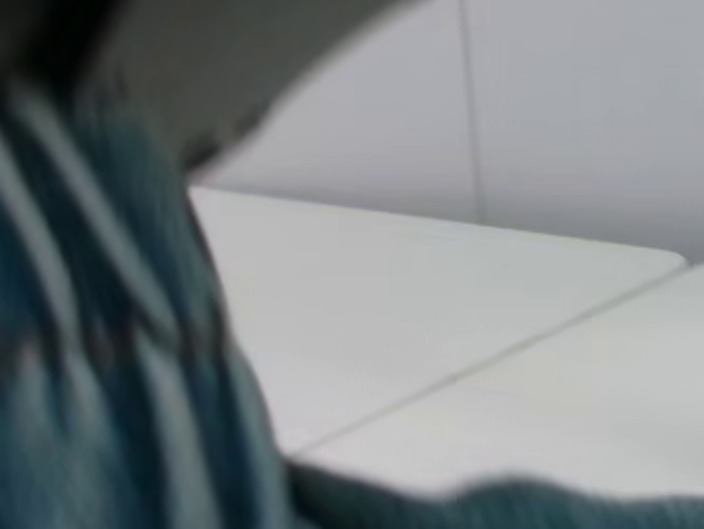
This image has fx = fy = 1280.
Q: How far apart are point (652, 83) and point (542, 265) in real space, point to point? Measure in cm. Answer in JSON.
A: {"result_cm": 12.5}
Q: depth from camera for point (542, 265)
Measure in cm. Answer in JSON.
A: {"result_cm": 72.4}
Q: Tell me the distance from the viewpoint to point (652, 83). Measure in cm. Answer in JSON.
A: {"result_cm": 73.8}
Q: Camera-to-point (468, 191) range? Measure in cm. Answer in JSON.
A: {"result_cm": 85.4}
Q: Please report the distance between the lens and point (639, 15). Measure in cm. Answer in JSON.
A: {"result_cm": 73.4}
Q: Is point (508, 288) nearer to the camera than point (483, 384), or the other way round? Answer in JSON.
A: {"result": "point (483, 384)"}
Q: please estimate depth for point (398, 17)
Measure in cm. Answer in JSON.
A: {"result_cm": 86.1}
